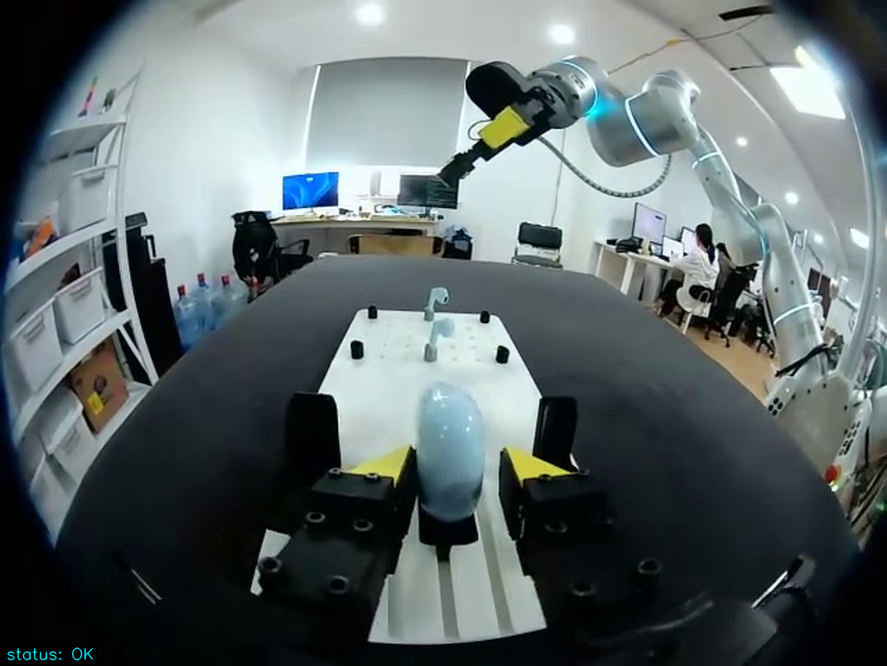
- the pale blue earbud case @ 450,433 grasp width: 2.4 cm
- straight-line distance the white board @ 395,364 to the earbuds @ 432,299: 9.1 cm
